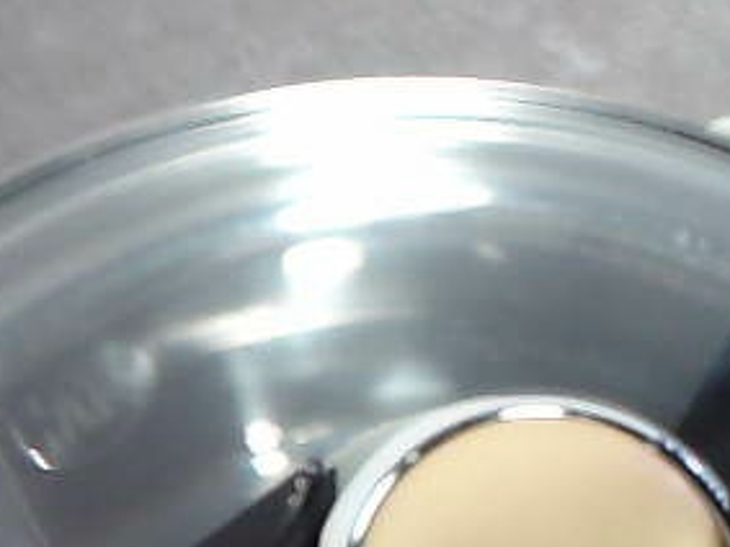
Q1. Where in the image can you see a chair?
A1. Not visible

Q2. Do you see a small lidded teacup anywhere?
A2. No

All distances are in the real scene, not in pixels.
Q3. Estimate the distance that separates the spot at pixel (496, 388) and the spot at pixel (39, 525). A rough figure will do. Spell it out.
A3. Seventy-six millimetres

Q4. In this picture, how far from the camera is the spot at pixel (336, 9)? A rough figure will do. Spell it out.
A4. Four hundred forty-one millimetres

